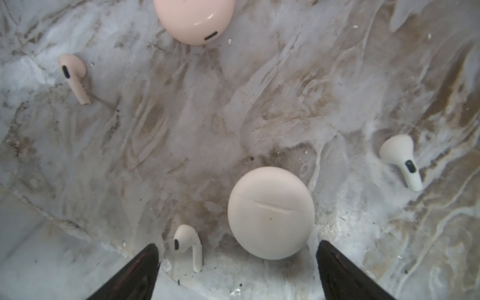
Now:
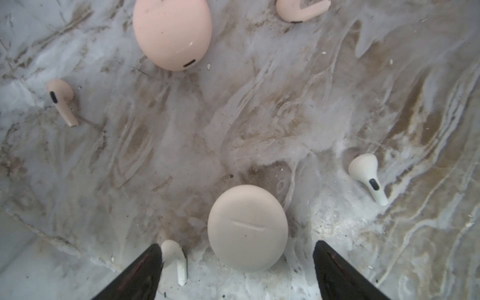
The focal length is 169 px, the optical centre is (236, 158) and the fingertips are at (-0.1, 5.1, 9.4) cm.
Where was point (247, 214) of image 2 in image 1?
[272, 196]
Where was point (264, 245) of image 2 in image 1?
[290, 229]
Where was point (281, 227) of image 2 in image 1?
[308, 211]
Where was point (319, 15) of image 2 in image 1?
out of view
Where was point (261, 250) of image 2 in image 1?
[286, 235]
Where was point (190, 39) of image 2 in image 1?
[210, 10]
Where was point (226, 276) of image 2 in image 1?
[244, 263]
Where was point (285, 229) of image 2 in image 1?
[312, 213]
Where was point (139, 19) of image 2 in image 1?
out of view
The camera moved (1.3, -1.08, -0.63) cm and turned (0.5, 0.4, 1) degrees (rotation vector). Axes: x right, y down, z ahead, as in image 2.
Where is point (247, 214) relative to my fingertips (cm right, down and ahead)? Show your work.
Match in image 1: (272, 196)
Lens distortion: small
Without the rotation = (272, 196) rotated by (-0.5, -0.4, -1) degrees = (272, 197)
Disparity in x = 272 − 247 = 25 px
Pixels from centre = 272 − 236 = 36 px
Depth = (focal length × move right − pixels from centre × move ahead) ÷ disparity = (169 × 1.3 − 36 × (-0.63)) ÷ 25 = (219.7 − (-22.68)) ÷ 25 = 242.38 ÷ 25 = 9.7 cm
Right of the camera ≈ 0.6 cm
Down from the camera ≈ 3.0 cm
From the fingertips = (right, down, depth) − fingertips = (0.6, 3.0, 9.7) − (-0.1, 5.1, 9.4) = (0.7, -2.1, 0.3) cm
Between the fingers? maybe
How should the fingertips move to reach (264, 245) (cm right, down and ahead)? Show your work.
Match in image 1: (290, 229)
Lens distortion: small
Without the rotation = (290, 229) rotated by (-0.5, -0.4, -1) degrees = (290, 230)
Disparity in x = 290 − 264 = 26 px
Pixels from centre = 290 − 236 = 54 px
Depth = (focal length × move right − pixels from centre × move ahead) ÷ disparity = (169 × 1.3 − 54 × (-0.63)) ÷ 26 = (219.7 − (-34.02)) ÷ 26 = 253.72 ÷ 26 = 9.8 cm
Right of the camera ≈ 1.6 cm
Down from the camera ≈ 4.7 cm
From the fingertips = (right, down, depth) − fingertips = (1.6, 4.7, 9.8) − (-0.1, 5.1, 9.4) = (1.7, -0.4, 0.4) cm
Between the fingers? yes
